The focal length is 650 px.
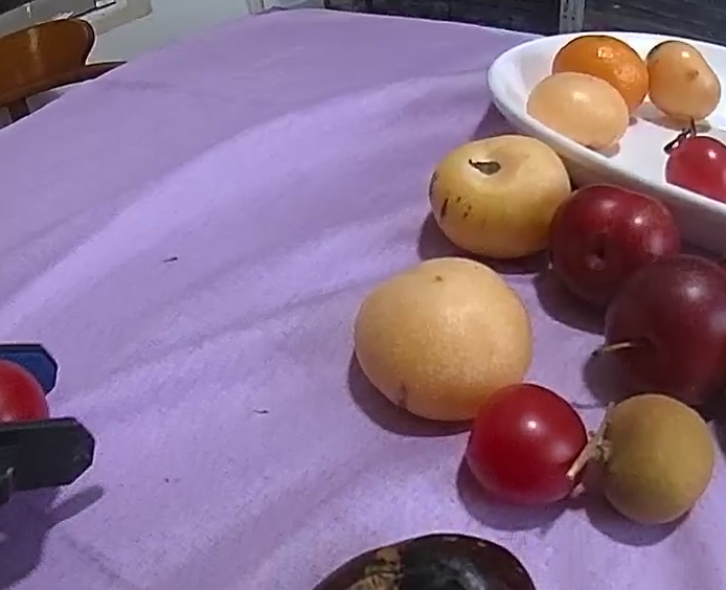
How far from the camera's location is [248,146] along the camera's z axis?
30.4 centimetres

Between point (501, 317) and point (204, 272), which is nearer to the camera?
point (501, 317)

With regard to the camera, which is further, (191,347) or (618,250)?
(191,347)

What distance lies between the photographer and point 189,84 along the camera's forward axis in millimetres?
455

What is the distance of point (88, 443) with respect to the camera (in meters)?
0.14

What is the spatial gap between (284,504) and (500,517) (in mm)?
52

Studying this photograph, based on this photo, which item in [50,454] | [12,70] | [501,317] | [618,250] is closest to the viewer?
[50,454]

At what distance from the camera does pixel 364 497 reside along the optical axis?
14.7cm

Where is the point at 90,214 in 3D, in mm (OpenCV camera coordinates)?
(-128, -44, 287)

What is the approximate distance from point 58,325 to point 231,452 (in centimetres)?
10.1

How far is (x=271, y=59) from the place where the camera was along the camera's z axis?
1.593ft

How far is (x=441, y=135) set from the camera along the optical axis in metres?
0.31

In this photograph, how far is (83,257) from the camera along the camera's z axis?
10.04 inches

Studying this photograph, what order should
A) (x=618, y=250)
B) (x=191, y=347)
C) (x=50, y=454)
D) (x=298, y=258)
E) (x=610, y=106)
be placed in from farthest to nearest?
1. (x=610, y=106)
2. (x=298, y=258)
3. (x=191, y=347)
4. (x=618, y=250)
5. (x=50, y=454)

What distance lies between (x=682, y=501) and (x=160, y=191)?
25.1cm

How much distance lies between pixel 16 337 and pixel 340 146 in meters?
0.17

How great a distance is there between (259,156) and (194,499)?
0.19 meters

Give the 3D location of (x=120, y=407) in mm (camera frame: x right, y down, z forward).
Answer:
(-72, 30, 180)

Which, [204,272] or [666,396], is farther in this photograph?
[204,272]

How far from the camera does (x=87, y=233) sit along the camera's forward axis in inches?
10.72

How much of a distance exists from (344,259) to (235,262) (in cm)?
4.1

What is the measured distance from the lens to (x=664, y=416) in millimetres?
129

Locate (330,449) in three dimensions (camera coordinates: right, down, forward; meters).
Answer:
(-0.009, 0.039, 0.161)
